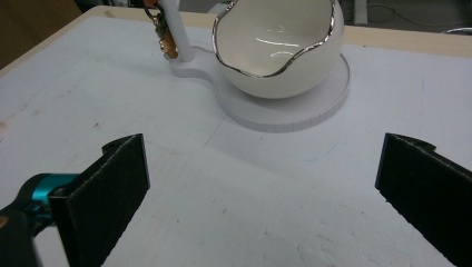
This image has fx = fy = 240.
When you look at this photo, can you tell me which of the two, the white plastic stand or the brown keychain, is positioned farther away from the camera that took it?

the brown keychain

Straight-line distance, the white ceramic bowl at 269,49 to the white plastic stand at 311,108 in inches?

3.7 inches

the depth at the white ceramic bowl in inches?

11.9 inches

